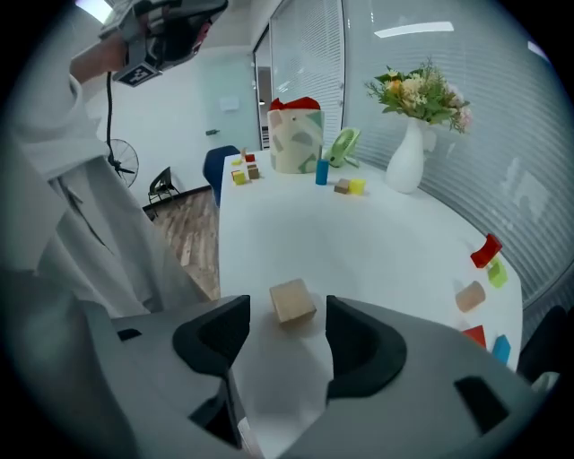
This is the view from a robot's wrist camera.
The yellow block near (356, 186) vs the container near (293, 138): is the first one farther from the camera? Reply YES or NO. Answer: NO
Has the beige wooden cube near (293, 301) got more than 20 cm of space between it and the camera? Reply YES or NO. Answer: NO
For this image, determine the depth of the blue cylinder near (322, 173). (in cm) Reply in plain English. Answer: About 31.3 cm.
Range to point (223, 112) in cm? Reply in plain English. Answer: 166.9 cm.
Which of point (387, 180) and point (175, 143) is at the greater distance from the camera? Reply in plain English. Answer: Point (175, 143), by depth.
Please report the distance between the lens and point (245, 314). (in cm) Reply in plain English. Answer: It's 8.3 cm away.
